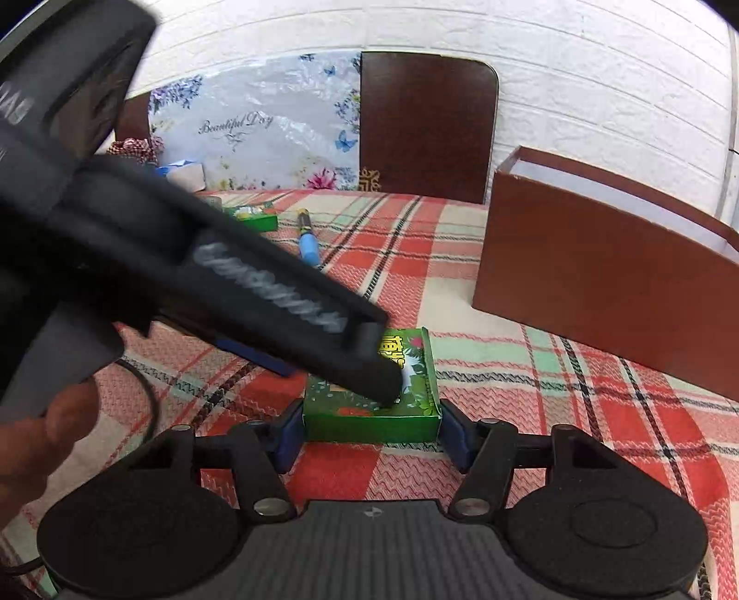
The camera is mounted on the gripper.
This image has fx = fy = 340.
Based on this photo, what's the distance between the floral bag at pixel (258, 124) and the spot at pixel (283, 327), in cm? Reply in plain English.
The floral bag at pixel (258, 124) and the spot at pixel (283, 327) sit about 58.8 cm from each other.
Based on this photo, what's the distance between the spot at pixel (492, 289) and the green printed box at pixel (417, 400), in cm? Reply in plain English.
The spot at pixel (492, 289) and the green printed box at pixel (417, 400) sit about 13.9 cm from each other.
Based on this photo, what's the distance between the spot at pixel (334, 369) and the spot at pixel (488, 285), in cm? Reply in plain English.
The spot at pixel (334, 369) and the spot at pixel (488, 285) sit about 19.0 cm from each other.
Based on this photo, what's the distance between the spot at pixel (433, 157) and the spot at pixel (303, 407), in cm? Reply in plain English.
The spot at pixel (433, 157) and the spot at pixel (303, 407) sit about 46.9 cm from each other.
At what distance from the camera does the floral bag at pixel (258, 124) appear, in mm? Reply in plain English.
The z-distance from the camera to the floral bag at pixel (258, 124) is 498 mm.
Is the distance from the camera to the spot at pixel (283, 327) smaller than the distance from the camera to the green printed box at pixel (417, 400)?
yes
